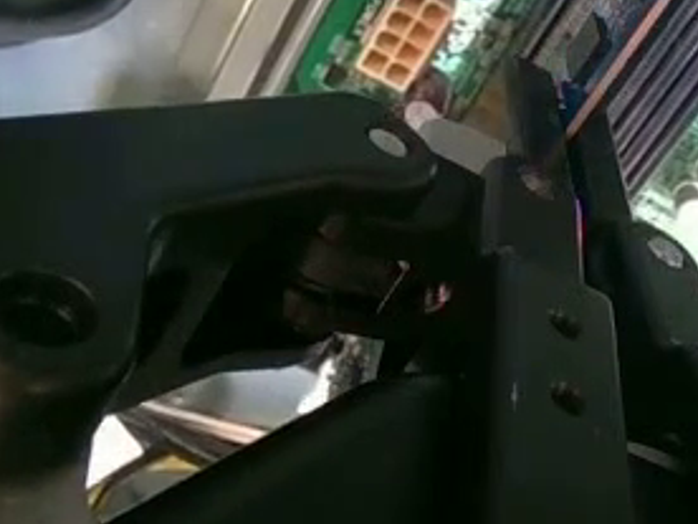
The depth at point [107, 64] is 21 cm.
Between point [173, 267] and point [130, 31], the one that comes first in depth is point [173, 267].
Between point [426, 254] and point [431, 64], the nearer to the camera turns out to be point [426, 254].
The depth of point [312, 494] is 7 cm.
The vector from point [431, 64] to point [426, 254] has a length of 7 cm.
